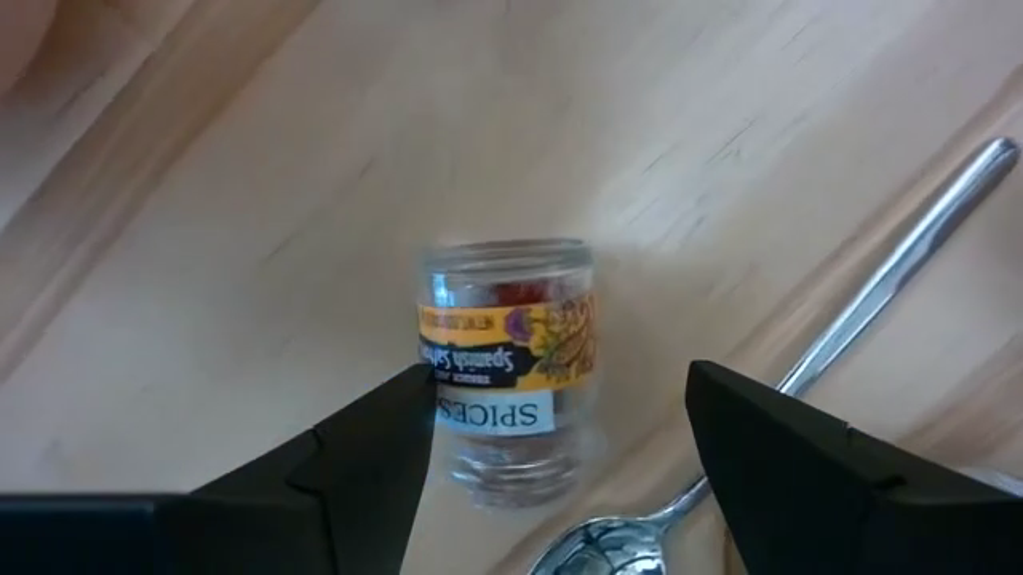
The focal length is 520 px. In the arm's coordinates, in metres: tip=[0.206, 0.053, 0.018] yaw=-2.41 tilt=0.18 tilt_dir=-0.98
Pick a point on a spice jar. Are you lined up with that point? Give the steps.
Spice jar: pixel (504, 371)
Going straight down, the gripper lands at: (563, 382)
Offset right in the picture ≈ -0.012 m
Offset up in the picture ≈ 0.004 m
Picture right, in the arm's axes = (cos(yaw), sin(yaw)) = (cos(-2.41), sin(-2.41)) = (-0.744, -0.668)
Picture up, in the arm's axes = (-sin(yaw), cos(yaw)) = (0.668, -0.744)
Move = offset right × picture right + offset up × picture up = -0.012 × (-0.744, -0.668) + 0.004 × (0.668, -0.744) = (0.012, 0.005) m
New position = tip + move = (0.206, 0.053) + (0.012, 0.005) = (0.218, 0.058) m
Distance to move = √(0.012² + 0.005²) = 0.013 m
Lined up (within 0.02 m)? 0.013 < 0.02, so yes
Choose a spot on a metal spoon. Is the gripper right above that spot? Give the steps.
Metal spoon: pixel (800, 384)
Going straight down, the gripper lands at: (563, 382)
Offset right in the picture ≈ 0.072 m
Offset up in the picture ≈ -0.015 m
Picture right, in the arm's axes = (cos(yaw), sin(yaw)) = (cos(-2.41), sin(-2.41)) = (-0.744, -0.668)
Picture up, in the arm's axes = (-sin(yaw), cos(yaw)) = (0.668, -0.744)
Move = offset right × picture right + offset up × picture up = 0.072 × (-0.744, -0.668) + (-0.015) × (0.668, -0.744) = (-0.064, -0.037) m
New position = tip + move = (0.206, 0.053) + (-0.064, -0.037) = (0.142, 0.016) m
Distance to move = √((-0.064)² + (-0.037)²) = 0.074 m
Lined up (within 0.02 m)? 0.074 ≥ 0.02, so no
